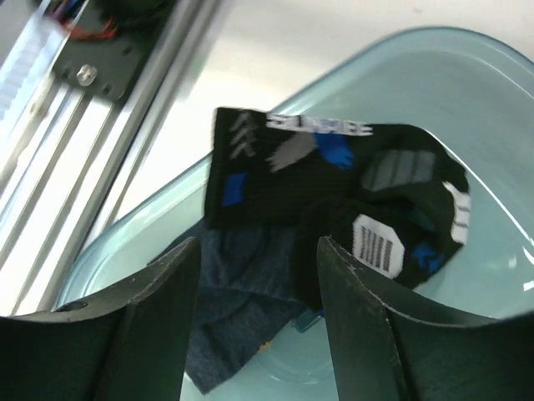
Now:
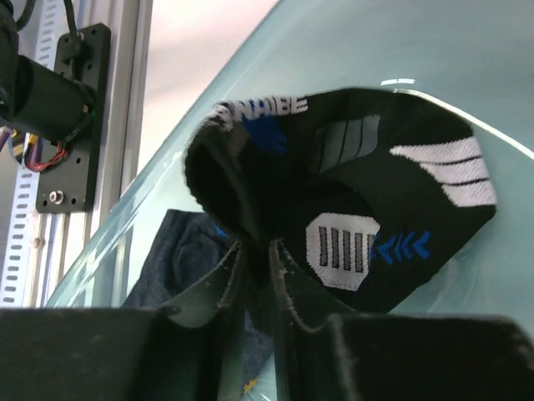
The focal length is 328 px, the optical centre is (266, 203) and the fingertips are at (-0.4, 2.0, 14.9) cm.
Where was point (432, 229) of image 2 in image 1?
[444, 253]
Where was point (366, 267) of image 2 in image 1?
[397, 269]
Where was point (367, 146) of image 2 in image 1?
[422, 176]
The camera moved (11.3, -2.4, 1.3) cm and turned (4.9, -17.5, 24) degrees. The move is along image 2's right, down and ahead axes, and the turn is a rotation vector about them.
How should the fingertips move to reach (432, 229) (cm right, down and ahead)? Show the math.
In image 1: (444, 253)
Lens distortion: small
Corrected for the turn = (444, 253) rotated by (-4.9, 17.5, -24) degrees = (619, 175)
Disparity in x = 619 − 432 = 187 px
Pixels from centre = 619 − 266 = 353 px
Depth = (focal length × move right − pixels from centre × move ahead) ÷ disparity = (328 × 11.3 − 353 × 1.3) ÷ 187 = (3706.4 − 458.9) ÷ 187 = 3247.5 ÷ 187 = 17.4 cm
Right of the camera = (x − centre x) × depth ÷ focal length = (432 − 266) × 17.4 ÷ 328 = 8.8 cm
Down from the camera = (y − centre y) × depth ÷ focal length = (229 − 203) × 17.4 ÷ 328 = 1.4 cm
Offset = (right, down, depth) − fingertips = (8.8, 1.4, 17.4) − (-0.4, 2.0, 14.9) = (9.2, -0.6, 2.5) cm
Between the fingers? no
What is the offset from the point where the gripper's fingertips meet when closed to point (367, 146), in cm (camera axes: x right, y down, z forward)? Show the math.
In image 1: (422, 176)
Lens distortion: small
Corrected for the turn = (422, 176) rotated by (-4.9, 17.5, -24) degrees = (538, 104)
Disparity in x = 538 − 367 = 171 px
Pixels from centre = 538 − 266 = 272 px
Depth = (focal length × move right − pixels from centre × move ahead) ÷ disparity = (328 × 11.3 − 272 × 1.3) ÷ 171 = (3706.4 − 353.6) ÷ 171 = 3352.8 ÷ 171 = 19.6 cm
Right of the camera = (x − centre x) × depth ÷ focal length = (367 − 266) × 19.6 ÷ 328 = 6.0 cm
Down from the camera = (y − centre y) × depth ÷ focal length = (146 − 203) × 19.6 ÷ 328 = -3.4 cm
Offset = (right, down, depth) − fingertips = (6.0, -3.4, 19.6) − (-0.4, 2.0, 14.9) = (6.4, -5.4, 4.7) cm
Between the fingers? no
